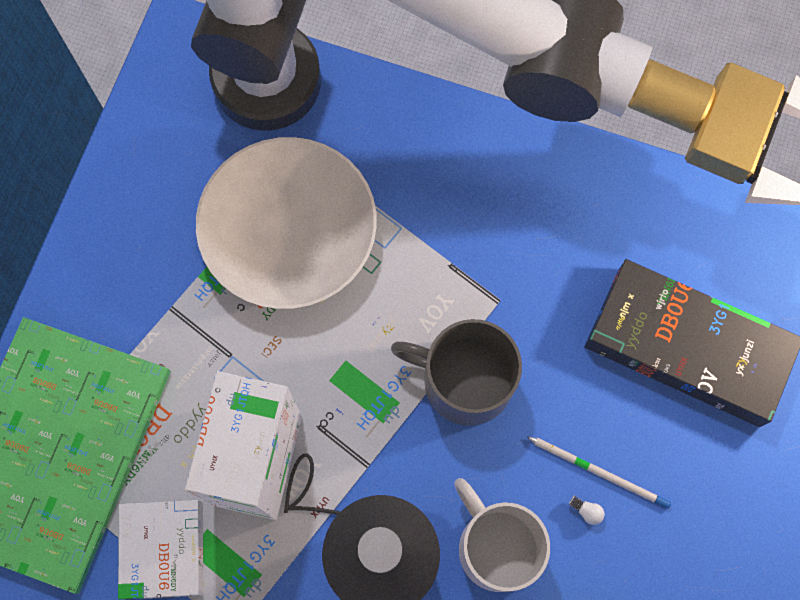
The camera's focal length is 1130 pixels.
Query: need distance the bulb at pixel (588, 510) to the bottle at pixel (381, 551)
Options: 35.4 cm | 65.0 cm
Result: 35.4 cm
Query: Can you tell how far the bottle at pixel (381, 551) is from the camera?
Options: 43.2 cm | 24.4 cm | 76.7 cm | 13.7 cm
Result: 76.7 cm
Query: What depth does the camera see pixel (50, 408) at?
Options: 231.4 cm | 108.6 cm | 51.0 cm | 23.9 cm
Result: 108.6 cm
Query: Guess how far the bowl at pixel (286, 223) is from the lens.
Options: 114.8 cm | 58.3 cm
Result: 114.8 cm
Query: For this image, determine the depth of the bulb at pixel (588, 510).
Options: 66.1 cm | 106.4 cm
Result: 106.4 cm
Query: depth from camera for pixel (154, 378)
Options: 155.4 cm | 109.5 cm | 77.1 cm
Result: 109.5 cm
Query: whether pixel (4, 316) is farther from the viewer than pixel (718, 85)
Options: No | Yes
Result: Yes
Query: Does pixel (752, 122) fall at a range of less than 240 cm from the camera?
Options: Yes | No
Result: Yes
